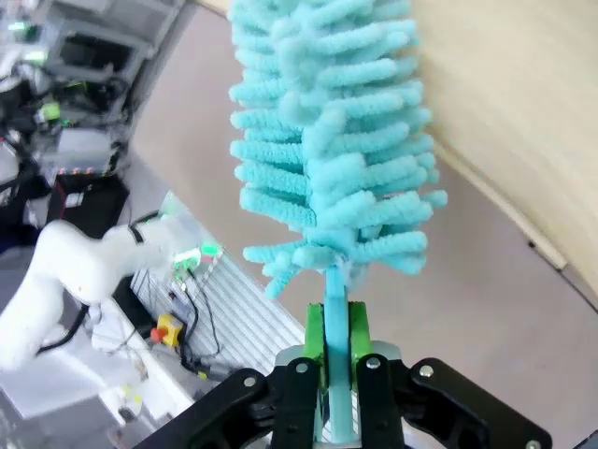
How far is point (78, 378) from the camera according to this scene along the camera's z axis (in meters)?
0.684

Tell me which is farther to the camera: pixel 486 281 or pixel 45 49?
pixel 45 49

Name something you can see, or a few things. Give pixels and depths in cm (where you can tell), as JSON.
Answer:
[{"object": "board", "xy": [524, 103], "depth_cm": 13.8}, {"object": "duster", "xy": [332, 141]}]

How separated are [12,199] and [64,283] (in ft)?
5.778

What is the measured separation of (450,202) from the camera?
1.475ft

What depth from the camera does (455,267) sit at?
458mm

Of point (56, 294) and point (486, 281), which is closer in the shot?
point (486, 281)

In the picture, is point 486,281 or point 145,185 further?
point 145,185

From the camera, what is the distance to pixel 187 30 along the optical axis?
63.1 centimetres

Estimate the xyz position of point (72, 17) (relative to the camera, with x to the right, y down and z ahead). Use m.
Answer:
(-1.222, -1.208, 1.329)

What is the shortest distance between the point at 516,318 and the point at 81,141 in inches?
88.23

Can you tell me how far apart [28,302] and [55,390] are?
0.850 ft

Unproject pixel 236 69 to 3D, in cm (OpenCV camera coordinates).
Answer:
(-10.1, -30.7, 58.2)

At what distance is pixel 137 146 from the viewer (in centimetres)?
74.3

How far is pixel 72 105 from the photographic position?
1.633 m

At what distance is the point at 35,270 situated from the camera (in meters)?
0.535

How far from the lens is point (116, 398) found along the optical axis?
1.002 meters

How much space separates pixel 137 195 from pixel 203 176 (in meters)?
1.641
